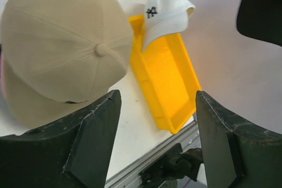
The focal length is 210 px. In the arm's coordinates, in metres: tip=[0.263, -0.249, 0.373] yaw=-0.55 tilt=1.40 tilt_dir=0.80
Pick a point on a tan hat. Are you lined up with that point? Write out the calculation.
Tan hat: pixel (63, 48)
Spot straight below the gripper: (0, 131)
Gap right in the image: about -0.018 m, ignoring height (the point only appears right of the landing spot because of the viewpoint)
Gap up in the image: about 0.077 m
Image right, in the arm's axes = (cos(yaw), sin(yaw)) = (cos(-0.55), sin(-0.55)) = (0.853, -0.523)
Image up, in the arm's axes = (-sin(yaw), cos(yaw)) = (0.523, 0.853)
Move = gap right * image right + gap up * image up = -0.018 * (0.853, -0.523) + 0.077 * (0.523, 0.853) = (0.025, 0.075) m
New position = tip + move = (0.263, -0.249) + (0.025, 0.075) = (0.288, -0.174) m
Distance to move = sqrt(0.025^2 + 0.075^2) = 0.079 m
Lined up (within 0.02 m)? 0.079 >= 0.02, so no
